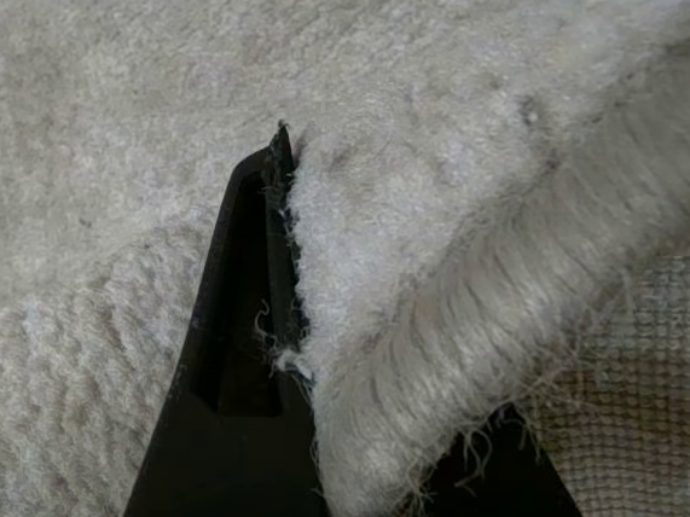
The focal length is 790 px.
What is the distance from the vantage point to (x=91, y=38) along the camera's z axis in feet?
1.030

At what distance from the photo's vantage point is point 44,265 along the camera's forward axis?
36.4cm

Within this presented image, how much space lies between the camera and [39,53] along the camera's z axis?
1.068 ft

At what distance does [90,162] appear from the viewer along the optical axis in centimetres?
33.5

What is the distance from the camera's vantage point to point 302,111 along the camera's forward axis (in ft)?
0.950

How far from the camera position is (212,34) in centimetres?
29.3

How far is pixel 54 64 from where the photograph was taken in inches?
12.77
